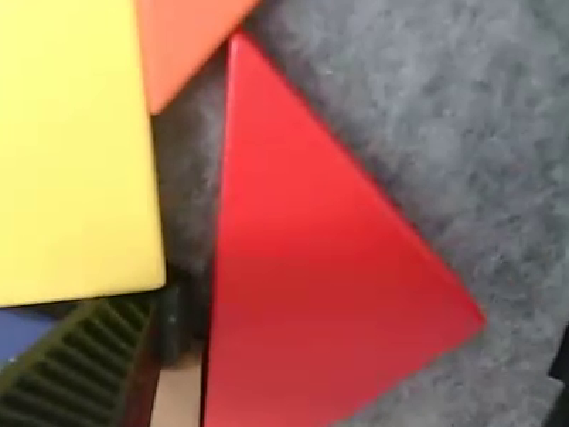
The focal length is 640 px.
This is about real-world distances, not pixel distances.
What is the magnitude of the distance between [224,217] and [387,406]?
5.4 centimetres

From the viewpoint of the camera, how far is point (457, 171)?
0.356 feet

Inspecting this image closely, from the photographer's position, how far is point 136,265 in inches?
4.22

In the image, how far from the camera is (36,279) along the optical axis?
10.5cm

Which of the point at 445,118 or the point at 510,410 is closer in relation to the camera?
the point at 445,118

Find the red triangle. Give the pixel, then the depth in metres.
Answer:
(312, 253), 0.111 metres

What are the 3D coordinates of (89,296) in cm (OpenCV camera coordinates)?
(-3.3, 1.4, 10.9)

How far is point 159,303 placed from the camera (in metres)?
0.111

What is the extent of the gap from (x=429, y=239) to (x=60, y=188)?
0.208 ft

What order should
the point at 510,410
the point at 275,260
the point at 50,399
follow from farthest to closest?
1. the point at 510,410
2. the point at 275,260
3. the point at 50,399

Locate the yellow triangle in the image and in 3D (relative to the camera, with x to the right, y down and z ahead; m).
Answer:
[16, 153], at (-0.041, -0.009, 0.095)

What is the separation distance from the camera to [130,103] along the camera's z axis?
0.310 ft

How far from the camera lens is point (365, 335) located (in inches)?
4.78

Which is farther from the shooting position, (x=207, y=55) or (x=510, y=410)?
(x=510, y=410)

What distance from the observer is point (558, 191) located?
11.3 cm

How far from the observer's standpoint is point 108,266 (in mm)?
107

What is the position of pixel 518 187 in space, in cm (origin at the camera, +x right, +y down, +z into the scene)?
(3.9, -0.5, 11.1)

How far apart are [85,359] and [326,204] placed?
4.4 cm

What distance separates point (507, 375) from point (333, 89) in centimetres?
6.9
